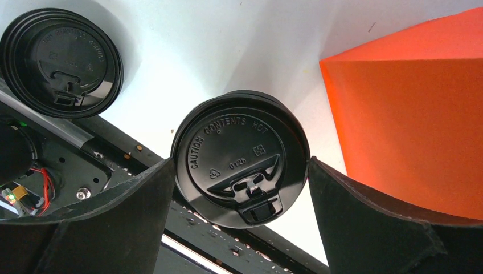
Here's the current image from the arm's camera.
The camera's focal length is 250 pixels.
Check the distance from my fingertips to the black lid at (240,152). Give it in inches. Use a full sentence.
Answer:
The distance separating the black lid at (240,152) from the fingertips is 0.4 in.
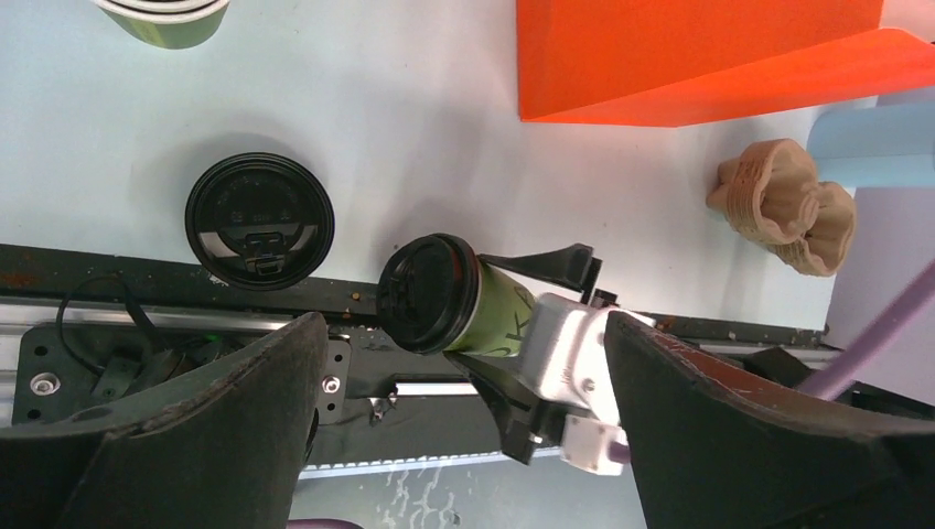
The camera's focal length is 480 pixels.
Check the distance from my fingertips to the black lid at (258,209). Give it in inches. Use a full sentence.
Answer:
The distance separating the black lid at (258,209) from the fingertips is 9.1 in.
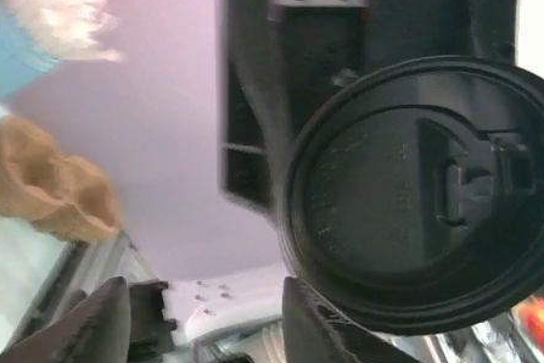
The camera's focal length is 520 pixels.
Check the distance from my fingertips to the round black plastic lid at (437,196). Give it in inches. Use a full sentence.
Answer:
The distance separating the round black plastic lid at (437,196) from the fingertips is 3.1 in.
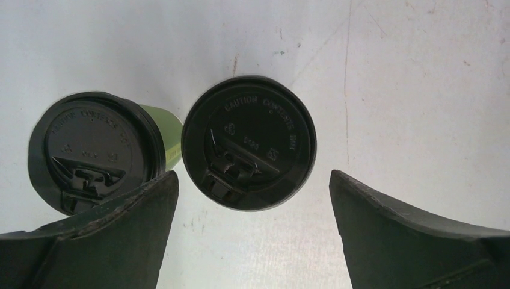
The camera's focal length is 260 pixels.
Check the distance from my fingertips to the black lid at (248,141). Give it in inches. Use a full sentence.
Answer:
The distance separating the black lid at (248,141) from the fingertips is 0.9 in.
